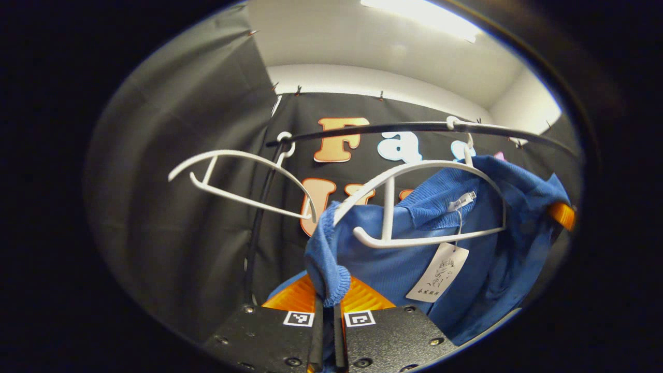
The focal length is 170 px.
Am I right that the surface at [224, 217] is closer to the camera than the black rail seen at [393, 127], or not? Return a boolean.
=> False
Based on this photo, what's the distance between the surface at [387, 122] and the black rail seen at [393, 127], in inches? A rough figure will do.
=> Roughly 27 inches.
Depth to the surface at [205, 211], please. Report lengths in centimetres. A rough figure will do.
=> Roughly 51 centimetres.
